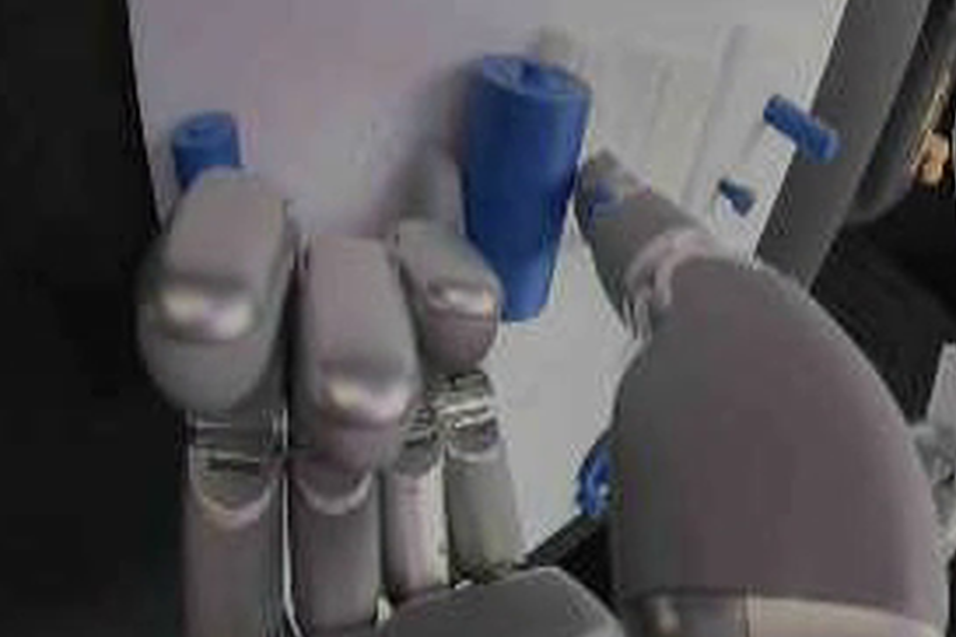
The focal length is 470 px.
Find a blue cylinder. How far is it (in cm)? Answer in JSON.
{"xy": [523, 127], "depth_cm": 11.1}
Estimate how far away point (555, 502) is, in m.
0.333
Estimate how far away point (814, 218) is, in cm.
46.9
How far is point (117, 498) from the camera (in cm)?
11.1
